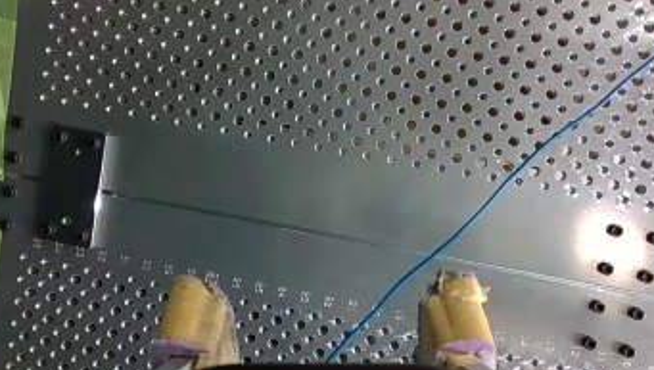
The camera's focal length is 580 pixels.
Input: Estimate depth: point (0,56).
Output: 19.5 in
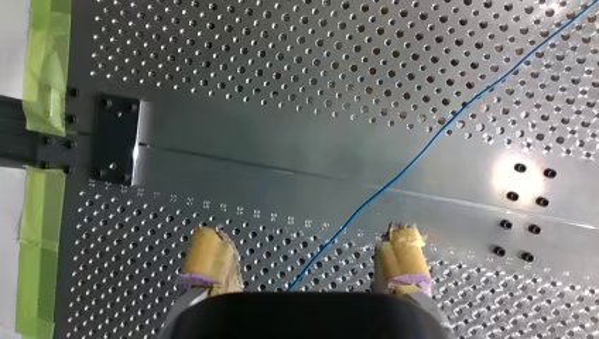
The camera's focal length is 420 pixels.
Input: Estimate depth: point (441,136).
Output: 17.6 in
